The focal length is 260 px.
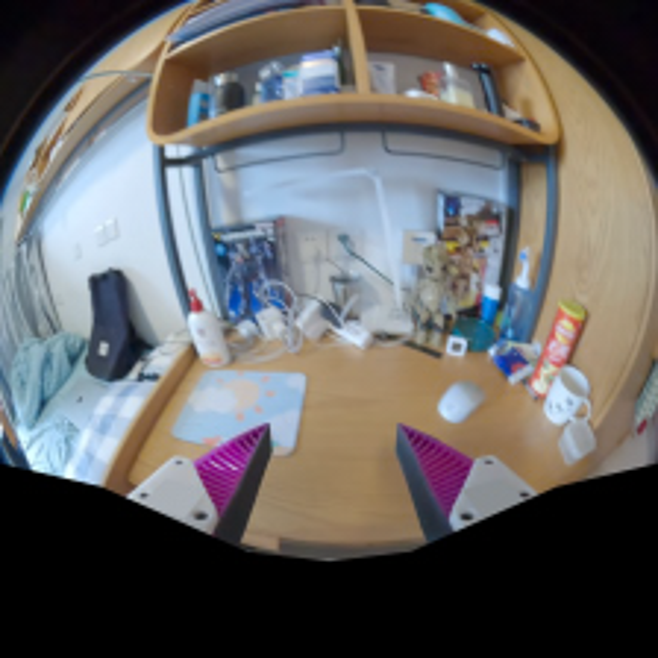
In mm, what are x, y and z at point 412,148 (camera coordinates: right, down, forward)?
(214, -464, 515)

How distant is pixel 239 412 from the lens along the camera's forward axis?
1.548 ft

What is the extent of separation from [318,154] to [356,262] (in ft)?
1.053

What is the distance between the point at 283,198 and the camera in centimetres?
62.2

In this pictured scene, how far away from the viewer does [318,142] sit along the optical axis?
529 mm

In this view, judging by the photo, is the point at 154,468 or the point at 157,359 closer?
the point at 154,468

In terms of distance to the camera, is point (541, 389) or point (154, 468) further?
point (541, 389)

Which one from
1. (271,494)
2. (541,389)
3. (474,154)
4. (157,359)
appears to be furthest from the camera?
(157,359)

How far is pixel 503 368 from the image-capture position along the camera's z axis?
48.3cm

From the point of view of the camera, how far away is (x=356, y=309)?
2.327ft

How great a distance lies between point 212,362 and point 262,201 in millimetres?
448

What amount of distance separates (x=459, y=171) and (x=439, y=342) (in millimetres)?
468

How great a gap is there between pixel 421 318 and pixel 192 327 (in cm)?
55.0

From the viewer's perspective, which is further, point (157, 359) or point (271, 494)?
point (157, 359)

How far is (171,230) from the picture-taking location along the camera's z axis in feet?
1.540

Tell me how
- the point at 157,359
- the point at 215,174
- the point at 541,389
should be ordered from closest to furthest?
the point at 541,389
the point at 215,174
the point at 157,359

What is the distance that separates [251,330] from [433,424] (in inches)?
20.76

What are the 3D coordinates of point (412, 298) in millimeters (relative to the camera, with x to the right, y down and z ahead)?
(216, -78, 642)

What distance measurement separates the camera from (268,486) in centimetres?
33.6

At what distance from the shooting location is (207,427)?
43.8 centimetres

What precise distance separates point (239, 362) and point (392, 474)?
437 mm

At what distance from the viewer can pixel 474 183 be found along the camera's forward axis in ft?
1.771

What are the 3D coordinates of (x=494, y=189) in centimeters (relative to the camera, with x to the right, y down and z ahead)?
(47.2, -39.6, 53.5)
